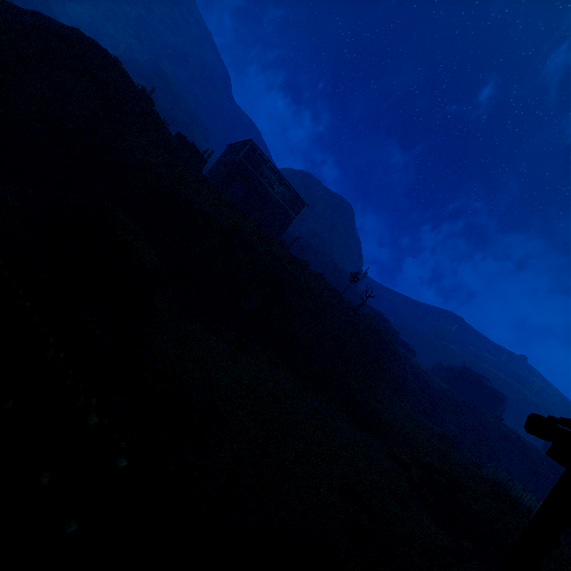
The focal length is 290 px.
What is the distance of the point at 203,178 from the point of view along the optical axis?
2131cm

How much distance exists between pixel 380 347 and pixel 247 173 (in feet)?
74.1

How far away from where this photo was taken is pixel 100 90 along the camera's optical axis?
577 inches

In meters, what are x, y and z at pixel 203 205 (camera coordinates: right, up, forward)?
(-4.53, 4.43, 15.84)

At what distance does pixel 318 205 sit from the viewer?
71.0m

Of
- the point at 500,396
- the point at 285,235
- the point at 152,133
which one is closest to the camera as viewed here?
the point at 152,133

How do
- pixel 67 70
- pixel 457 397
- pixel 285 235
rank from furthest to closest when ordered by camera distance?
pixel 285 235, pixel 457 397, pixel 67 70

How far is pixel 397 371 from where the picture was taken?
2569 cm

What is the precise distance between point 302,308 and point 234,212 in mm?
7689

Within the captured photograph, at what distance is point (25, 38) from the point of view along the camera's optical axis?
13.4m

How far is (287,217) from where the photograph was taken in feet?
116

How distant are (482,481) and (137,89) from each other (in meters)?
30.3

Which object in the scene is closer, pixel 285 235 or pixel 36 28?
pixel 36 28

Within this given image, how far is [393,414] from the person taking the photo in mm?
16469

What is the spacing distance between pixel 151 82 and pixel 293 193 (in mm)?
45346

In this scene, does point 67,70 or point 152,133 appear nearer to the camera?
point 67,70

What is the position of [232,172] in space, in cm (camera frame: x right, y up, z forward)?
(-568, 1207, 3053)

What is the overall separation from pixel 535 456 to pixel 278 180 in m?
40.5

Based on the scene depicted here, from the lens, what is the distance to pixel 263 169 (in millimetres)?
32031

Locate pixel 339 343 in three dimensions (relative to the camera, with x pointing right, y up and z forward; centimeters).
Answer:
(383, -408, 2025)

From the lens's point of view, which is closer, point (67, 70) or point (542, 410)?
point (67, 70)

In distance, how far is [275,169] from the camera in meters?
32.7

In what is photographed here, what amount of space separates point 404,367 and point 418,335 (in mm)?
46015
